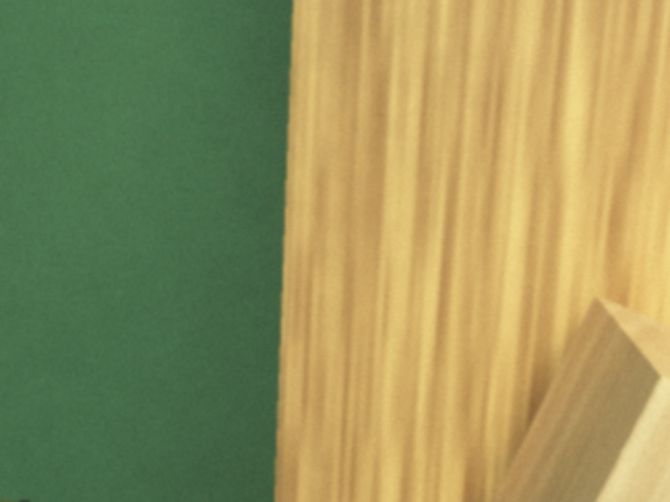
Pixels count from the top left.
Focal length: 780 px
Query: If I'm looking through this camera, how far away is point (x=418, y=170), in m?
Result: 0.173 m
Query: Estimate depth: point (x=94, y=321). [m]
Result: 1.154 m
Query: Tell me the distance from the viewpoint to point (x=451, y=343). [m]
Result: 0.181 m
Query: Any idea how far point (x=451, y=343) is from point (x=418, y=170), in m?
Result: 0.041 m
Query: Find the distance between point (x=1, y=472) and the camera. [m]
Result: 1.220 m
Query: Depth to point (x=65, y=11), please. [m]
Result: 1.064 m
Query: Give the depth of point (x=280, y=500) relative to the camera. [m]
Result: 0.194 m
